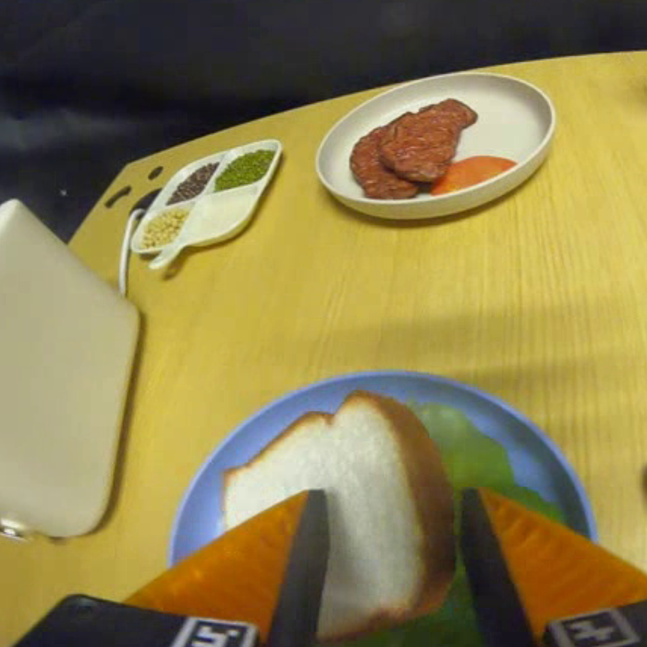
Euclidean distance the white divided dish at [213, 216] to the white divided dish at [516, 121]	296 mm
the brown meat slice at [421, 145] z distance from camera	384 mm
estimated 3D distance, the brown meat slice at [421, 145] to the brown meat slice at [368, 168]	51 mm
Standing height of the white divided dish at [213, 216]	24 mm
